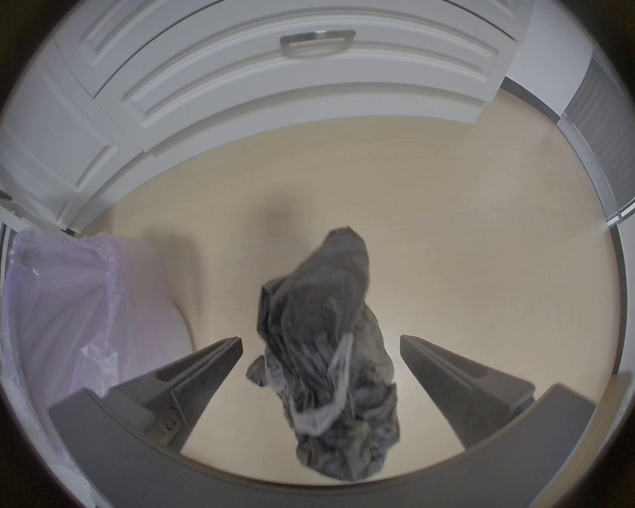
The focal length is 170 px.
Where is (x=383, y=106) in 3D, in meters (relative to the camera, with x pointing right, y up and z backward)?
(0.136, 0.304, -0.271)

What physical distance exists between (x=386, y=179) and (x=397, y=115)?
0.654 feet

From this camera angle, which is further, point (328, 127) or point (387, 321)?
point (328, 127)

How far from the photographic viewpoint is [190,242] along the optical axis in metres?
0.248

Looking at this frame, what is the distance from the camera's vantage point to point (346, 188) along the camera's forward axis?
24.2 cm

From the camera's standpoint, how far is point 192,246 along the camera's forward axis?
0.807 ft

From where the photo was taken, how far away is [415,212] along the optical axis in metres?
0.222

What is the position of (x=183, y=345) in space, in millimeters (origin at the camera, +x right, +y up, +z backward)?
(-187, -127, -183)

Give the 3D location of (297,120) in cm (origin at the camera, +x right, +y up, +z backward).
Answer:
(-4.0, 27.1, -29.3)

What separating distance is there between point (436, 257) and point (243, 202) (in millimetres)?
295

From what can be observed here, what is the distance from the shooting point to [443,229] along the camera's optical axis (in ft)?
0.691

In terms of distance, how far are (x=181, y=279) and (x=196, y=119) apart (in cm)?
30.5

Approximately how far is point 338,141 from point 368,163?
7.5 centimetres

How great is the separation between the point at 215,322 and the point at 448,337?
31.3 cm

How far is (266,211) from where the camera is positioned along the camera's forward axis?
24.4cm

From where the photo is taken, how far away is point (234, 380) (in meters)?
0.183

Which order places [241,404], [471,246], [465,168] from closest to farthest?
[241,404] < [471,246] < [465,168]

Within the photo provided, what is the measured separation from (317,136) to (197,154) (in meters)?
0.280

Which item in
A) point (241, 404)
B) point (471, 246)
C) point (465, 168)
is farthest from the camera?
point (465, 168)

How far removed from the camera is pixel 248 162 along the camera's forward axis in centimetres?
27.9

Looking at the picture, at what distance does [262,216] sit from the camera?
24.3 cm

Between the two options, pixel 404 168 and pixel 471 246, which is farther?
pixel 404 168

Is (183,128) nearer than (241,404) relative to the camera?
No
